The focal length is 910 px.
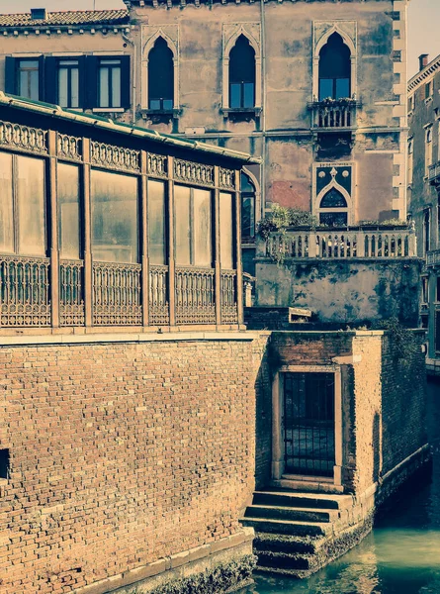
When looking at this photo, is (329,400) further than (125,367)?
Yes

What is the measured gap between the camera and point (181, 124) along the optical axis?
76.7ft

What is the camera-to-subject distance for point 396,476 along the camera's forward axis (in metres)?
18.4

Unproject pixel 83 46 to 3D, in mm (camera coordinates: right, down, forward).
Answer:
(-3502, -6433, 23297)

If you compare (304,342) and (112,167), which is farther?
(304,342)

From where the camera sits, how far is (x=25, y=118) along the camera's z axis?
10.8 metres

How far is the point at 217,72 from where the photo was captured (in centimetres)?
2331

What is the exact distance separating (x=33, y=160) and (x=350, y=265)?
10529 millimetres

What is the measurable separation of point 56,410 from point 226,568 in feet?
13.4

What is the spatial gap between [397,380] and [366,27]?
378 inches

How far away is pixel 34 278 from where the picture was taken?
1088 cm

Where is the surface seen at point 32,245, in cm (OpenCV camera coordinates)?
(-226, -63, 1093)

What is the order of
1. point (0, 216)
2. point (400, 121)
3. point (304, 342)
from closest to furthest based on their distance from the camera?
point (0, 216)
point (304, 342)
point (400, 121)

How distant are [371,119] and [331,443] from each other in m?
9.11

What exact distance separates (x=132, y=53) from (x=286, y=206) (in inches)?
219

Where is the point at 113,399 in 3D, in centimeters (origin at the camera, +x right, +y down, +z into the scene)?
(-135, 130, 1150)

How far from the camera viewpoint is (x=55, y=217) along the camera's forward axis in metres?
11.1

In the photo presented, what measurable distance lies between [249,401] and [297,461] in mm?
2640

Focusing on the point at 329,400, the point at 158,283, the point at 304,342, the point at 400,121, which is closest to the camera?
the point at 158,283

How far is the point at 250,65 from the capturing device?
23344mm

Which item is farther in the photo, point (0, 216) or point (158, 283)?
point (158, 283)

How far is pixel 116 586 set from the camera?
36.7ft

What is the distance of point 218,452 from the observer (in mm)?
13430
